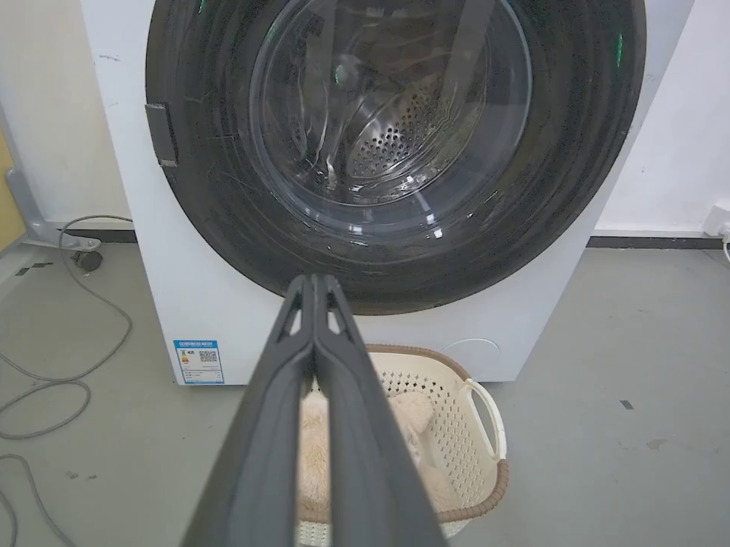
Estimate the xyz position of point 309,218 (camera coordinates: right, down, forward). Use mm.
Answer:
(-73, -71, 481)

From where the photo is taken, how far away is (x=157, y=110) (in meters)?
0.333

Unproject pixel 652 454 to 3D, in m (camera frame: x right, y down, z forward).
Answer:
(0.483, 0.305, 0.660)

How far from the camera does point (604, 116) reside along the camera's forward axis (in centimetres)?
39.2

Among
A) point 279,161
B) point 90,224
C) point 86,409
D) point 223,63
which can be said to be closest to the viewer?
point 223,63

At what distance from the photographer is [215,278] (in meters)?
0.497

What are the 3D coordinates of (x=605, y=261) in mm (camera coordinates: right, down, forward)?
(712, -35, 1166)

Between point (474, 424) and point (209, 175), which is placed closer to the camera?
point (209, 175)

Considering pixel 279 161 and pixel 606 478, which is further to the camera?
pixel 606 478

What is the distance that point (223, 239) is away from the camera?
43.0 centimetres

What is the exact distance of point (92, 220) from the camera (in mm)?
970

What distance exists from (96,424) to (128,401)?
0.190ft

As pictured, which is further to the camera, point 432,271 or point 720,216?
point 720,216

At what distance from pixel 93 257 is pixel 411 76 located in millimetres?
929

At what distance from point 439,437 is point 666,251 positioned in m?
1.112

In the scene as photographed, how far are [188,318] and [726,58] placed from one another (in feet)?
4.485

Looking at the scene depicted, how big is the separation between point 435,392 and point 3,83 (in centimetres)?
115.3

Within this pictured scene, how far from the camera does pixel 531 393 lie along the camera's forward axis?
2.432ft

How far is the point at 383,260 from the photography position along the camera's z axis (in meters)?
0.485

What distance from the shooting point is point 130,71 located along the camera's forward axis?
1.111ft

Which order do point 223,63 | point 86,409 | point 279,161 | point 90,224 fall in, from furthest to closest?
point 90,224
point 86,409
point 279,161
point 223,63

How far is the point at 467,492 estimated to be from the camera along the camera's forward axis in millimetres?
497

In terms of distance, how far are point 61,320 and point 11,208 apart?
1.136 ft
